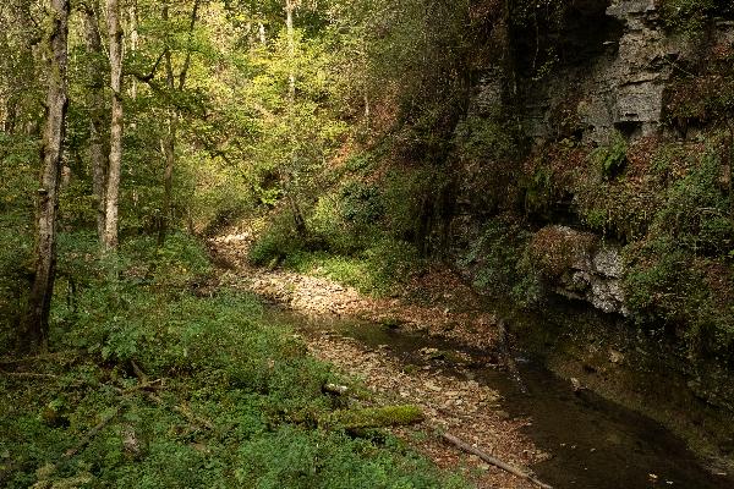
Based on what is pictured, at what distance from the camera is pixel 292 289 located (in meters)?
18.8

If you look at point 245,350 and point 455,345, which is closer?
point 245,350

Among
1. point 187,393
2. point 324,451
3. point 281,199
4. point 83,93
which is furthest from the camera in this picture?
point 281,199

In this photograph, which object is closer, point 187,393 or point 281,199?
point 187,393

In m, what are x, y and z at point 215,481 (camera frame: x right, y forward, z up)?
(-1.52, 5.56, -2.38)

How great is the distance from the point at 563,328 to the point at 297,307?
8.08 meters

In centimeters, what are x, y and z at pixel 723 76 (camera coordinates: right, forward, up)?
(671, 1040, 317)

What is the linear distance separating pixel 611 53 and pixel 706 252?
600cm

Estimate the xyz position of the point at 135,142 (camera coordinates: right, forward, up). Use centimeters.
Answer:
(-646, 1540, 285)

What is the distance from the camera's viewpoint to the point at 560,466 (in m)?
8.25

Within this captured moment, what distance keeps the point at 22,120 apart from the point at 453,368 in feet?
41.3

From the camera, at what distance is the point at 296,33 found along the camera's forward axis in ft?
70.4

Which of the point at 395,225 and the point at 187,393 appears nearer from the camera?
the point at 187,393

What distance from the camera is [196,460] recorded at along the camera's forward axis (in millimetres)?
5906

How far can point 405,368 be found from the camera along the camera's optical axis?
1205 cm

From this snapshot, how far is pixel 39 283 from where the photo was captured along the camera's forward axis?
7320 millimetres

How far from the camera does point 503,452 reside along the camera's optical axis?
8617 millimetres

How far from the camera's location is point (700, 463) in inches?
322

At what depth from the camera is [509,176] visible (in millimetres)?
15406

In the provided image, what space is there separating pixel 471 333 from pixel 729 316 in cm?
678

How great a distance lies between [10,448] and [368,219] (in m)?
16.8

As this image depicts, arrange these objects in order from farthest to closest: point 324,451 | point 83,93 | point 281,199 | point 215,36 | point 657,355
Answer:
point 215,36, point 281,199, point 83,93, point 657,355, point 324,451

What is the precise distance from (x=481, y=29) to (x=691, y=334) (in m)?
11.1
